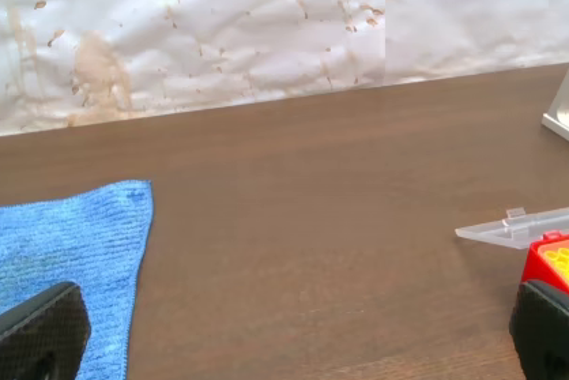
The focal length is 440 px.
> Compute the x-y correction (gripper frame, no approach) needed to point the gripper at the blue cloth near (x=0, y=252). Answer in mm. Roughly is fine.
257 millimeters to the left, then 172 millimeters down
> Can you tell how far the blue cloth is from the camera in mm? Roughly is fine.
approx. 371 millimeters
